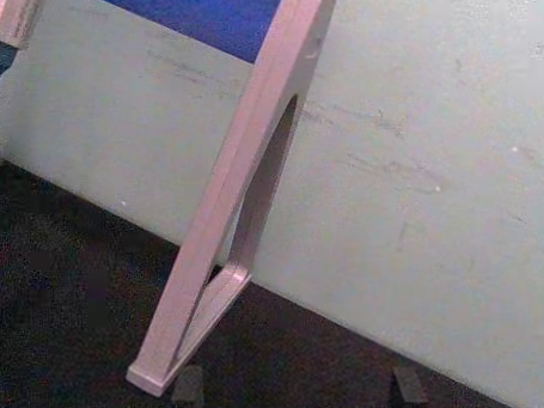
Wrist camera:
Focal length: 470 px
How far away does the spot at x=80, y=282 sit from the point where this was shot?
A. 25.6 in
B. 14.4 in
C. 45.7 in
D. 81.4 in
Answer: B
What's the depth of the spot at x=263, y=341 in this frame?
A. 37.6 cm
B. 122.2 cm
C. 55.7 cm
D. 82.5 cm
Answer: A
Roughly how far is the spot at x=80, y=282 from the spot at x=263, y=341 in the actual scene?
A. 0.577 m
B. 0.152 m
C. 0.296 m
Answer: B
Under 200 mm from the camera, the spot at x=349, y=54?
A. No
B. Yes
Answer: A
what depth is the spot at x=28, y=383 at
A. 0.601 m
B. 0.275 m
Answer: B
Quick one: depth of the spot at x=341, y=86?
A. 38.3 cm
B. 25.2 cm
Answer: A
